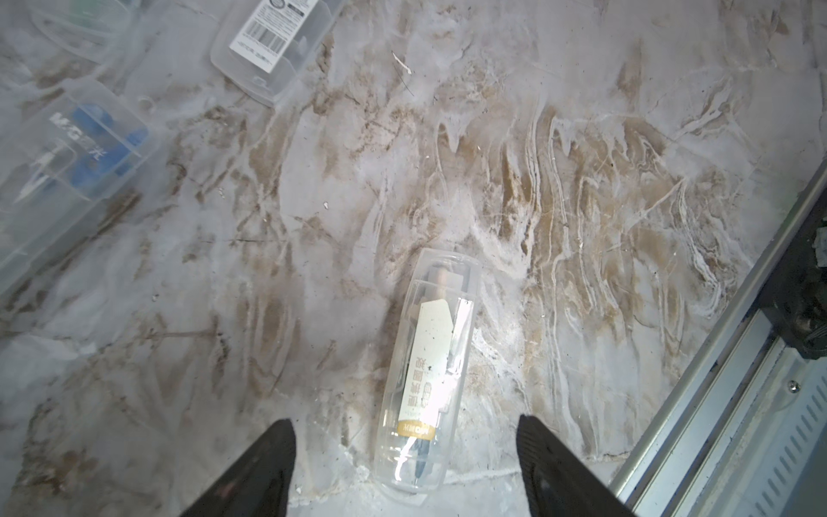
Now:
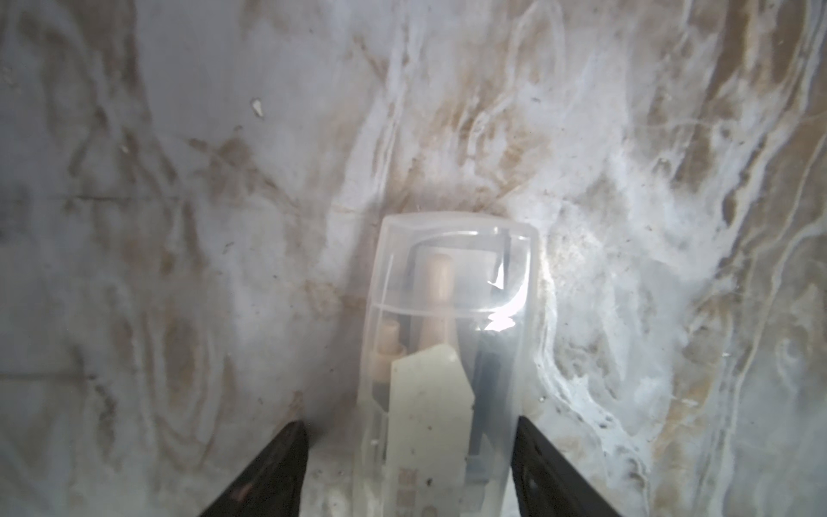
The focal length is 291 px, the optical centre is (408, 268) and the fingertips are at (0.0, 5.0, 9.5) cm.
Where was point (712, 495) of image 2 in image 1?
[561, 402]
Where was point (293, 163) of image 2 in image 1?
[339, 227]
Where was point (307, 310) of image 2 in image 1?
[341, 294]
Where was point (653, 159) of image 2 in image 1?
[488, 227]
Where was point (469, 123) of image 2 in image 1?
[412, 212]
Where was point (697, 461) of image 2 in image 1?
[547, 379]
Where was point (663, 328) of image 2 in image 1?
[511, 302]
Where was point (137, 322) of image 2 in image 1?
[253, 301]
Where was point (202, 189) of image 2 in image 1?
[297, 237]
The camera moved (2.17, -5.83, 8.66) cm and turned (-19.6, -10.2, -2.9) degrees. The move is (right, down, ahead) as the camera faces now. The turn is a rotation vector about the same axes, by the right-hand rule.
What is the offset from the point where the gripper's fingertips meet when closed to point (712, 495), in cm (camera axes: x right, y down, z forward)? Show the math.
Same point in image 1: (561, 402)
Lens distortion: small
With the camera's turn undone = (561, 402) rotated by (19.6, 10.2, 2.9) degrees = (610, 311)
Shift in y = 311 − 495 = -184 px
Pixels from centre = 311 − 268 = 43 px
Depth = (focal length × move down − pixels from centre × move ahead) / shift = (291 × (-5.83) − 43 × 8.66) / (-184) = (-1696.53 − 372.38) / (-184) = -2068.91 / (-184) = 11.2 cm
Right of the camera ≈ 11.8 cm
Down from the camera ≈ 8.2 cm
From the fingertips = (right, down, depth) − fingertips = (11.8, 8.2, 11.2) − (0.0, 5.0, 9.5) = (11.8, 3.2, 1.7) cm
Between the fingers? no
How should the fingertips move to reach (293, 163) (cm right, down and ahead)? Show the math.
Same point in image 1: (339, 227)
Lens distortion: small
With the camera's turn undone = (339, 227) rotated by (19.6, 10.2, 2.9) degrees = (393, 116)
Shift in x = 393 − 293 = 100 px
Pixels from centre = 393 − 408 = -15 px
Depth = (focal length × move right − pixels from centre × move ahead) / shift = (291 × 2.17 − (-15) × 8.66) / 100 = (631.47 − (-129.9)) / 100 = 761.37 / 100 = 7.6 cm
Right of the camera = (x − centre x) × depth / focal length = (293 − 408) × 7.6 / 291 = -3.0 cm
Down from the camera = (y − centre y) × depth / focal length = (163 − 268) × 7.6 / 291 = -2.7 cm
From the fingertips = (right, down, depth) − fingertips = (-3.0, -2.7, 7.6) − (0.0, 5.0, 9.5) = (-3.0, -7.7, -1.9) cm
Between the fingers? no
